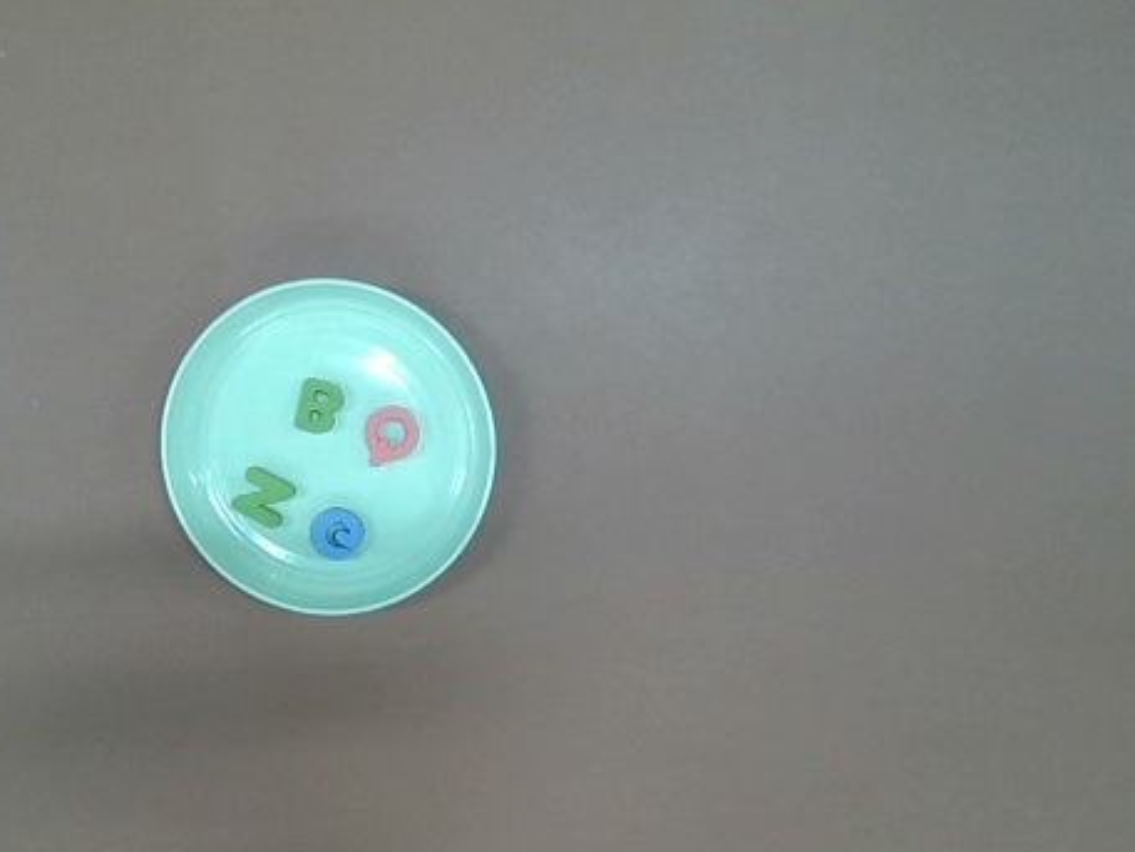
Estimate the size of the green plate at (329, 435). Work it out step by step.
Physical span ≈ 19.8 cm
Edge pixels: (327, 281), (327, 614)
Span in pixels = 614 − 281 = 333 px
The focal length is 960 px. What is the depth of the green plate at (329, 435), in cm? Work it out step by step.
Distance from the camera = focal length × physical span ÷ span in pixels = 960 × 19.8 ÷ 333 = 57.1 cm
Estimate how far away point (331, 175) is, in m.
0.566
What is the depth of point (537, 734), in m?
0.625
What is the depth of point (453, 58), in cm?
55.3
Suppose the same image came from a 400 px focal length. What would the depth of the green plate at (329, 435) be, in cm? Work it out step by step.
Distance from the camera = focal length × physical span ÷ span in pixels = 400 × 19.8 ÷ 333 = 23.8 cm
